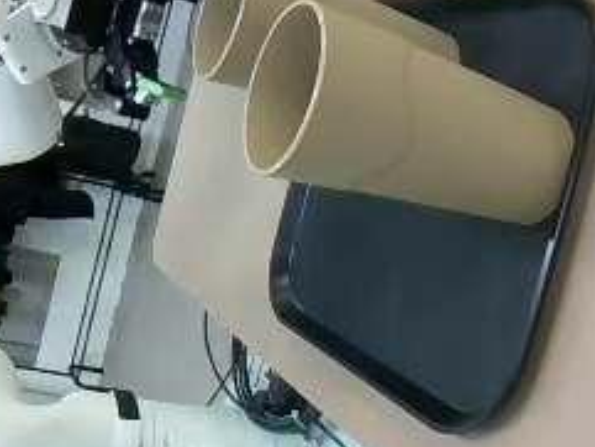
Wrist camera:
the cup @ (x=359, y=107) width across:
7.4 cm
